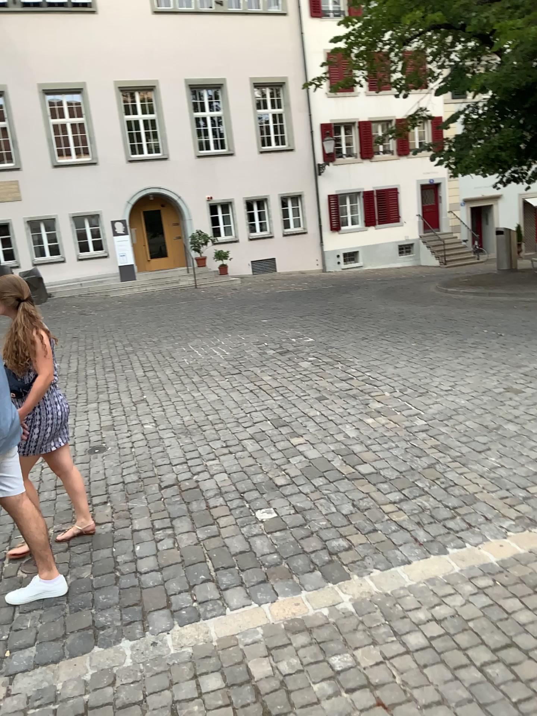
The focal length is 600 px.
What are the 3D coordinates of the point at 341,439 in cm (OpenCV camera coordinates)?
(59, 68, 488)

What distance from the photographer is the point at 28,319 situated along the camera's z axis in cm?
333

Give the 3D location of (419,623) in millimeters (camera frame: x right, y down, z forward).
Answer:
(671, 1198, 2670)

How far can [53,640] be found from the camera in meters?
2.80

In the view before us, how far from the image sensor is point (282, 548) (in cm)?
341

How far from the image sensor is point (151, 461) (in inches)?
189

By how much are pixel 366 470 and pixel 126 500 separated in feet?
5.61

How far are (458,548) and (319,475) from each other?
1255 millimetres

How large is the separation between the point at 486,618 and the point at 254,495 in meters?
1.79

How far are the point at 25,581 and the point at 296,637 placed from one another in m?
1.64

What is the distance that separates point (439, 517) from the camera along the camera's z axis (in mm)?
3566

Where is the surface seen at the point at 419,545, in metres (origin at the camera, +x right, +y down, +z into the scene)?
(0.83, 1.05, 3.30)

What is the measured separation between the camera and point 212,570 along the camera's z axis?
3250 mm

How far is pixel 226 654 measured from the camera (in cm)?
260

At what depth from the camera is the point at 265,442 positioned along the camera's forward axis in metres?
4.97

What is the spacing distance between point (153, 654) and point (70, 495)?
136cm

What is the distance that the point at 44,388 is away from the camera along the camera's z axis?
350cm
